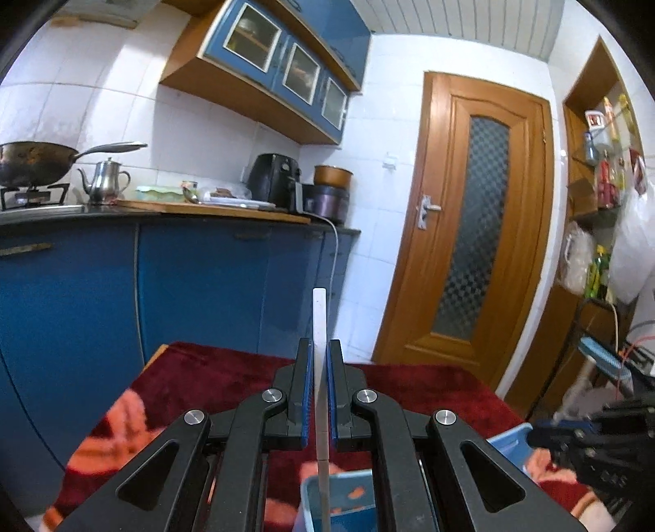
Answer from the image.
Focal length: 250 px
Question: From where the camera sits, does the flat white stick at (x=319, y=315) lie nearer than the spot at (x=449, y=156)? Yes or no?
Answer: yes

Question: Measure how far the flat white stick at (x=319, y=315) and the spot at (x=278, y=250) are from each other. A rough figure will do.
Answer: 789 millimetres

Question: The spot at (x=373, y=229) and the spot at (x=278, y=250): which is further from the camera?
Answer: the spot at (x=373, y=229)

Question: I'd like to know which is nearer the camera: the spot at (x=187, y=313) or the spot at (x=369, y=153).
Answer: the spot at (x=187, y=313)

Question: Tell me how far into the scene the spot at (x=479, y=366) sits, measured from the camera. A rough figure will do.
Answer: 1223 millimetres

